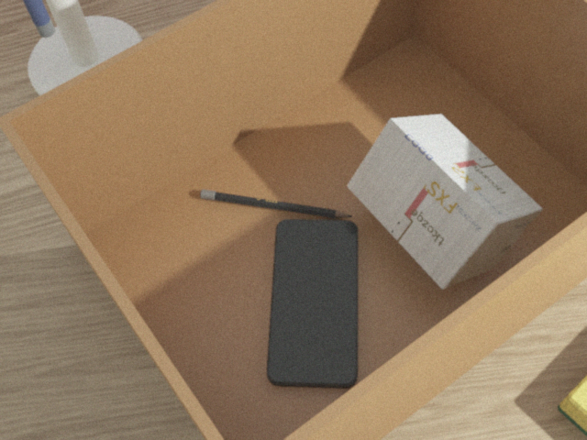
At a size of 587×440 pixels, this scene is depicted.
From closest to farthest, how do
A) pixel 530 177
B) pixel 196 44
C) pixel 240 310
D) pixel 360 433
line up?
1. pixel 360 433
2. pixel 196 44
3. pixel 240 310
4. pixel 530 177

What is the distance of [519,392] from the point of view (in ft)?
1.845

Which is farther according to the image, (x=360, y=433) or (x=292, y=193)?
(x=292, y=193)

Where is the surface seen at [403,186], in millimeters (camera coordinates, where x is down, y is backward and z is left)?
(-26, -569, -86)

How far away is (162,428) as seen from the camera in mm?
560

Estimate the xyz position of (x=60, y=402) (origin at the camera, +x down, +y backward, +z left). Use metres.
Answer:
(0.144, -0.573, 0.184)

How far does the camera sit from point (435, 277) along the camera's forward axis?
0.562m

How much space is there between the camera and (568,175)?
654mm

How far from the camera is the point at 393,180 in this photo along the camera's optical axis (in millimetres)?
574

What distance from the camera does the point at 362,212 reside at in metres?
0.644

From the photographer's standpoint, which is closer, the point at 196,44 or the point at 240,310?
the point at 196,44

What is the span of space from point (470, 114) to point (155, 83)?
1.000 ft

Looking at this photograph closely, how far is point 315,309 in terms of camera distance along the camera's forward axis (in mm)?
591

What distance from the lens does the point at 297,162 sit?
0.673 m

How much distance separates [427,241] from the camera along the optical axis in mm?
561

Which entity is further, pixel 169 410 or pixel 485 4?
pixel 485 4

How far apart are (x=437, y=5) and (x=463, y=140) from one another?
0.161 meters

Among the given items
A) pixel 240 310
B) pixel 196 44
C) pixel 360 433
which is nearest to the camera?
pixel 360 433

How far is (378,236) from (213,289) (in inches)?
5.87

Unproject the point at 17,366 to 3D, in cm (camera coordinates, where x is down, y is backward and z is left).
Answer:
(11.8, -58.9, 22.3)

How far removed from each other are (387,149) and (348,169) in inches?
3.79

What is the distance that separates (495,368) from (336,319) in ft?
0.428

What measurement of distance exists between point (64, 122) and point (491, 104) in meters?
0.395
